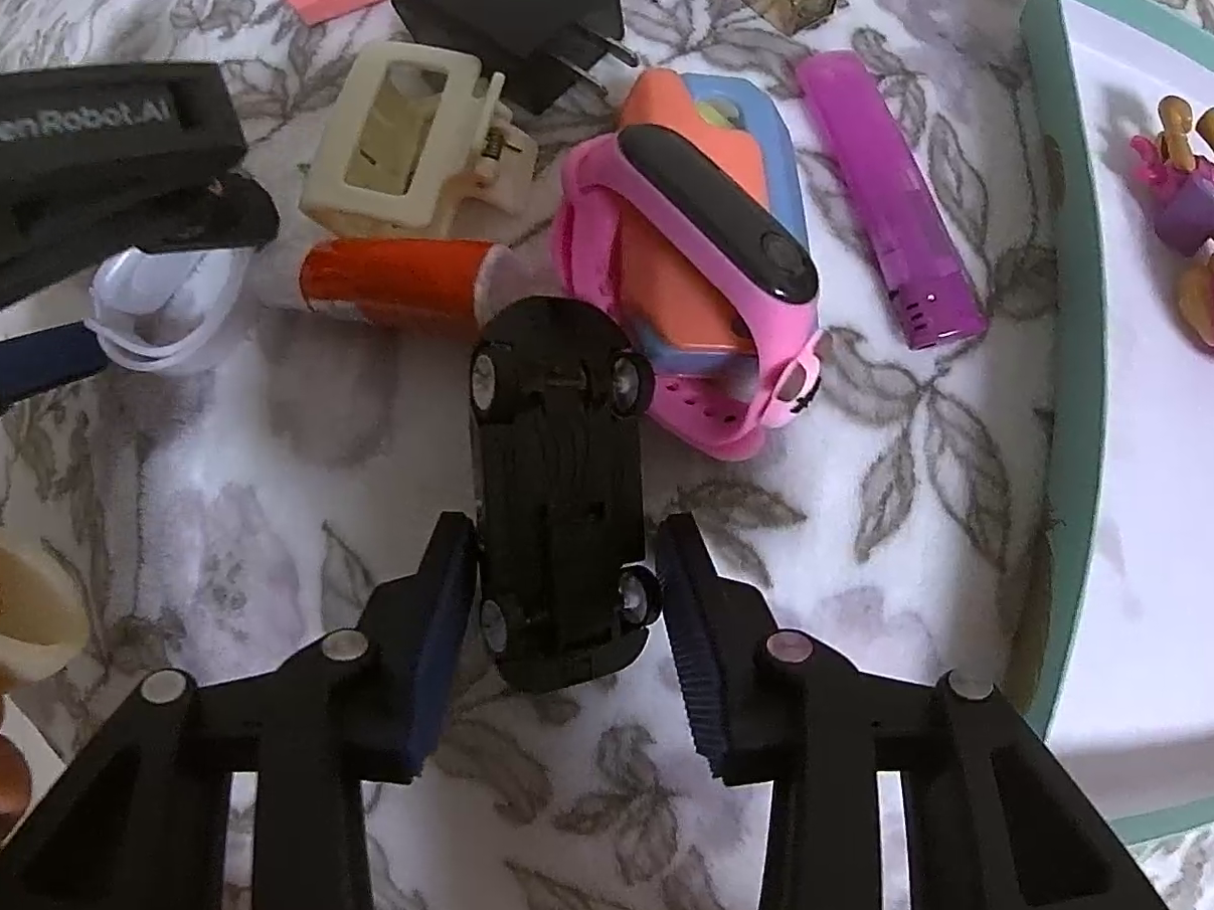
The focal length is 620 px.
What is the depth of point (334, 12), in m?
0.183
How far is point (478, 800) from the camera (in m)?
0.125
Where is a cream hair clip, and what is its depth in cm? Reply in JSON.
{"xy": [398, 152], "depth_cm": 14.3}
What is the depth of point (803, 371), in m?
0.106
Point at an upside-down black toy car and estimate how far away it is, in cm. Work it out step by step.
Location: (559, 494)
Endpoints: (477, 497), (642, 491)
Size in pixels = sqrt((642 - 477)^2 + (497 - 491)^2) = 165 px
Real size ≈ 3.1 cm
Distance from the camera = focal length * real size / size in pixels = 620 * 3.1 / 165 = 11.6 cm
